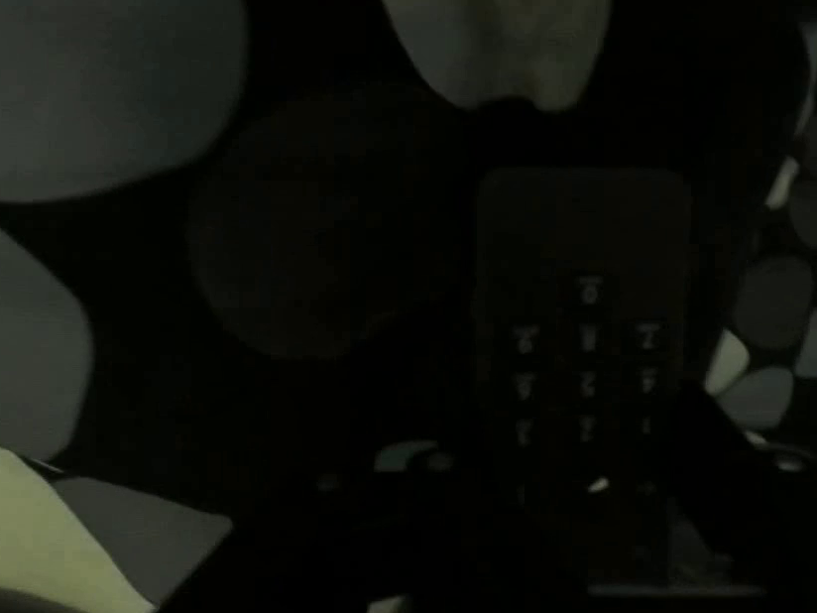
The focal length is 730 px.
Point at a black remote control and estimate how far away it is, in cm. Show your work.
Position in the image: (581, 289)
Edges: (477, 372), (678, 378)
Span in pixels = sqrt((678 - 477)^2 + (378 - 372)^2) = 201 px
Real span ≈ 4.1 cm
Depth = focal length * real span / span in pixels = 730 * 4.1 / 201 = 14.9 cm
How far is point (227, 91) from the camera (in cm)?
23.8
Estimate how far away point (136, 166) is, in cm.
23.8
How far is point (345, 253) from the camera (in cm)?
27.4
